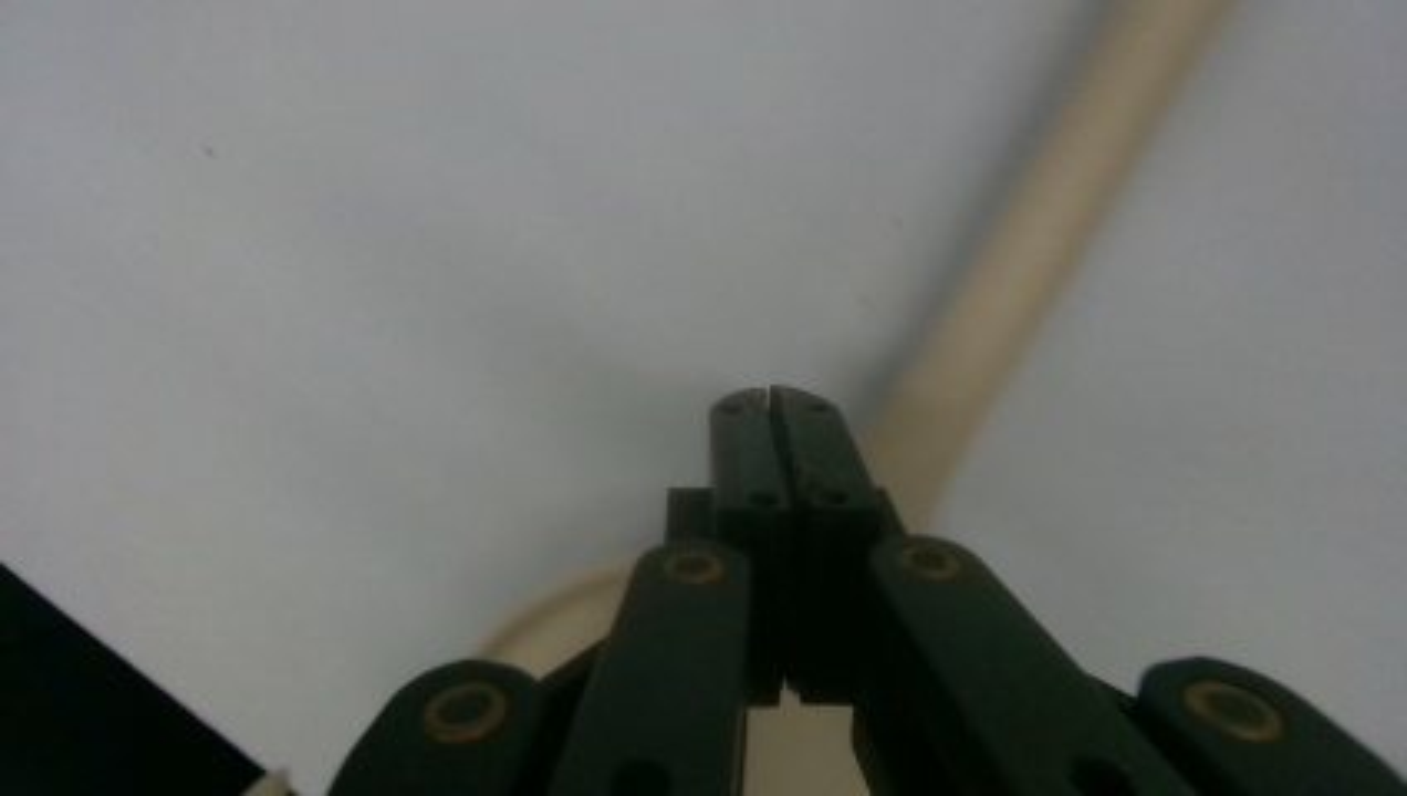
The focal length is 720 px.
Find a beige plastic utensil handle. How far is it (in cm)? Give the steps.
Pixel: (944, 389)
Edge pixels: (996, 222), (1070, 265)
Span in the image = √((1070 − 996)² + (265 − 222)²) = 86 px
True span ≈ 1.4 cm
Depth = focal length × true span / span in the image = 720 × 1.4 / 86 = 11.7 cm
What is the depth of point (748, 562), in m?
0.07
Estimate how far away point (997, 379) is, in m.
0.12
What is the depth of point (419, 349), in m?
0.13
